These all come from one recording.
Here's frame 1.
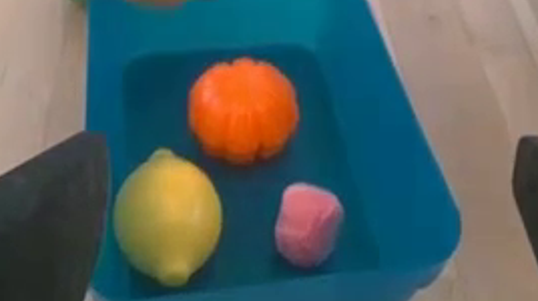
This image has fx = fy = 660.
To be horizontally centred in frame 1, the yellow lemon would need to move right.
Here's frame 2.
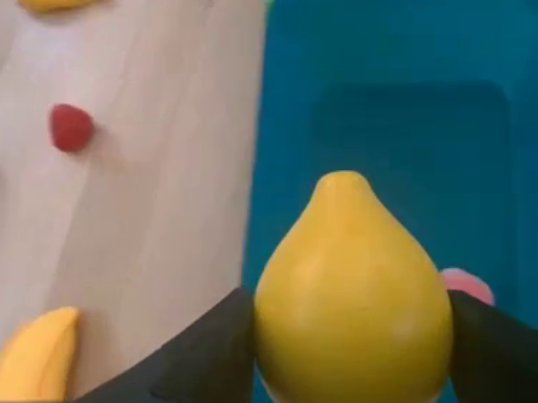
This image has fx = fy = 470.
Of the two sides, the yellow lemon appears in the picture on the right.
